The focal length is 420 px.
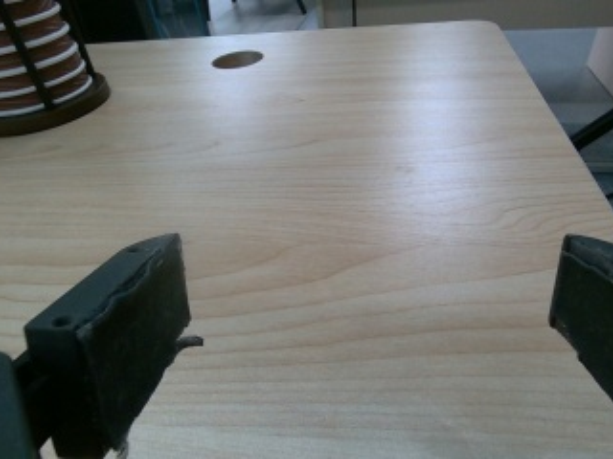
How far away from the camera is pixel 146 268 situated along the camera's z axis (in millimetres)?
79

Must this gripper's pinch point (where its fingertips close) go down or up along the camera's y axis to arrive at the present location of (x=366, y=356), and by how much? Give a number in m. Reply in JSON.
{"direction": "down", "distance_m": 0.038}

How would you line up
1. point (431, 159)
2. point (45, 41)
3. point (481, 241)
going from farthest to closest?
point (45, 41) → point (431, 159) → point (481, 241)

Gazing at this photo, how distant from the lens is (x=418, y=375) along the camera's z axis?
0.134 meters

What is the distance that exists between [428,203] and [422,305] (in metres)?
0.064

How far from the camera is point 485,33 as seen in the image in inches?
15.22

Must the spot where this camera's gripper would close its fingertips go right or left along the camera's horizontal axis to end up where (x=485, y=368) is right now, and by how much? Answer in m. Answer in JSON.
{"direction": "right", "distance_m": 0.042}

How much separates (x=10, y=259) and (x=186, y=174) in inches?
3.76

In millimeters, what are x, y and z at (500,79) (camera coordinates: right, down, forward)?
(146, -113, 302)

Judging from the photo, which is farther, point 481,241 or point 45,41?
point 45,41

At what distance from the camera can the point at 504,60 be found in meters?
0.330

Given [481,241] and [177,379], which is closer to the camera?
[177,379]

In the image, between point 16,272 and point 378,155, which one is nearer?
point 16,272

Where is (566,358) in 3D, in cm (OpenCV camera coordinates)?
(8.6, 4.3, 13.1)

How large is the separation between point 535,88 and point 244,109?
210 millimetres

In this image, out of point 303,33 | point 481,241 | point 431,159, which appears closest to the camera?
point 481,241

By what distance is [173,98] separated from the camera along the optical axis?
348mm

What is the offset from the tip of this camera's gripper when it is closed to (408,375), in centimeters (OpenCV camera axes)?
(1.7, 4.2, 2.3)

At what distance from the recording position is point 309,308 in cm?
16.2

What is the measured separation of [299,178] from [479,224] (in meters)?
0.099

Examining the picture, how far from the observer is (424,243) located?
0.592 feet

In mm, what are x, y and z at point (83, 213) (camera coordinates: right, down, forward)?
(-120, -9, 233)

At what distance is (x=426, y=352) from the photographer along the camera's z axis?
14.0 centimetres

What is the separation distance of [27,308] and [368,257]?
14.5 centimetres

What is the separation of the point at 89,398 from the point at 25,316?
142 mm

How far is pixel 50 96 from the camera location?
32.2cm

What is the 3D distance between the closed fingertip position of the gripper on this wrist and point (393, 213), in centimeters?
9.3
